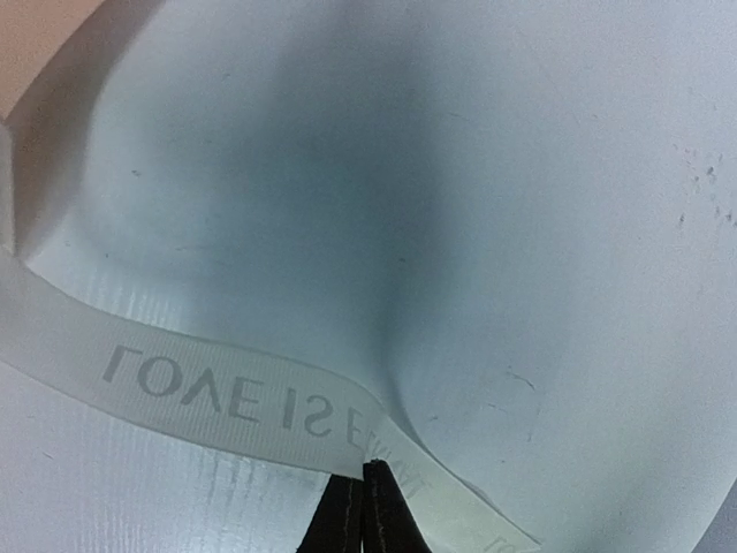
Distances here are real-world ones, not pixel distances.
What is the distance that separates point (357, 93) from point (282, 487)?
0.397ft

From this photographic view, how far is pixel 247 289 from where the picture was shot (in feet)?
0.348

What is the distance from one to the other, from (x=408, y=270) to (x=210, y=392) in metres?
0.066

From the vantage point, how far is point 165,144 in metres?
0.098

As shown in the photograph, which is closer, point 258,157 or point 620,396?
point 258,157

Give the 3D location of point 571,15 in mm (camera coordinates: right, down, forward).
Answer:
(76, -94, 107)

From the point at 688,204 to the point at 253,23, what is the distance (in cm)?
17.3

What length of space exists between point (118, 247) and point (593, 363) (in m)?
0.161

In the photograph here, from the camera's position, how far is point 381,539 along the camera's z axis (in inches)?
2.43

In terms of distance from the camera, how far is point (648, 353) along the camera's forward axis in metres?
0.128

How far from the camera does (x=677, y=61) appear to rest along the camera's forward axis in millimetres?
115

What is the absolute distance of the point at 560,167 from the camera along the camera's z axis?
0.113m

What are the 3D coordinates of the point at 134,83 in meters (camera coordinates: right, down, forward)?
(-0.066, -0.057, 0.094)

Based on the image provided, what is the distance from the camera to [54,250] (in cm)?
9.7

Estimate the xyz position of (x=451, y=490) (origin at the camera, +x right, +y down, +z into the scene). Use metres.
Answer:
(0.032, 0.075, 0.123)

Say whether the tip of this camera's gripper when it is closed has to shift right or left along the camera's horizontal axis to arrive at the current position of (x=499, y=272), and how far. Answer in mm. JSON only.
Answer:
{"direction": "right", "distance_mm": 40}

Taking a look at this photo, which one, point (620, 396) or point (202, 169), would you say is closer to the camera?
point (202, 169)

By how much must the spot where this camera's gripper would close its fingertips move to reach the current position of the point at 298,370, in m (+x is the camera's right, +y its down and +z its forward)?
(-0.020, -0.025, 0.015)

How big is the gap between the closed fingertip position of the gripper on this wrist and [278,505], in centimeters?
4.3

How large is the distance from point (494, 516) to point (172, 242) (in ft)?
0.486

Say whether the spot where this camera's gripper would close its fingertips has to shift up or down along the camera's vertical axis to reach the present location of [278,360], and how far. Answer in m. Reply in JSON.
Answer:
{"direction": "up", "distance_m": 0.028}

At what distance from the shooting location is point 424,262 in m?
0.111

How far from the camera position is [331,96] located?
0.102 m

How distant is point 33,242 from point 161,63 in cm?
6.8

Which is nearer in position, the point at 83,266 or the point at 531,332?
the point at 83,266
